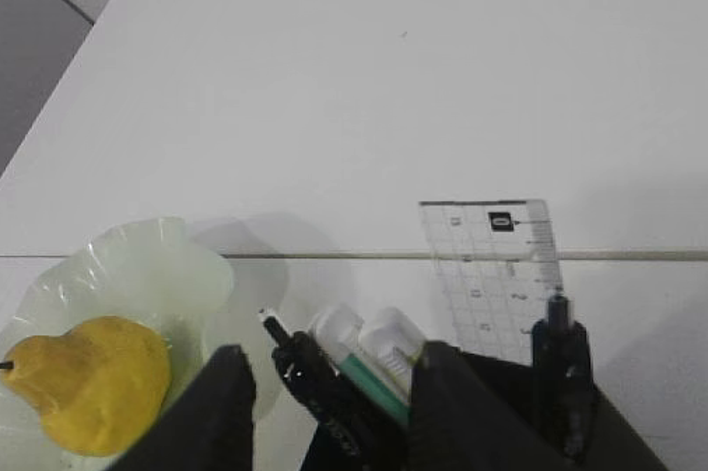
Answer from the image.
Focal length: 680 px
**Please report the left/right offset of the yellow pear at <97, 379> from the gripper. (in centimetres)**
11.4 centimetres to the left

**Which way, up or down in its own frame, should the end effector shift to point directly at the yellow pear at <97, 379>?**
Down

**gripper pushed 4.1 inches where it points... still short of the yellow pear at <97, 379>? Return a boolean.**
True

